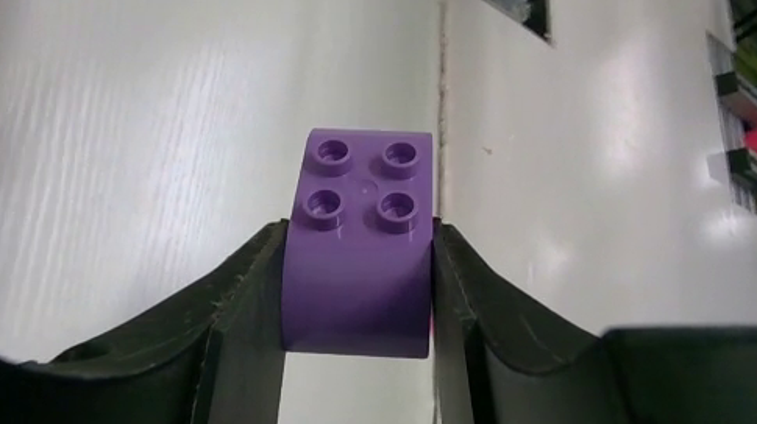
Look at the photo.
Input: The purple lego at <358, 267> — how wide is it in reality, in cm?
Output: Probably around 3.0 cm.
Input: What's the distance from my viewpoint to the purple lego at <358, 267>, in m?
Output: Roughly 0.128 m.
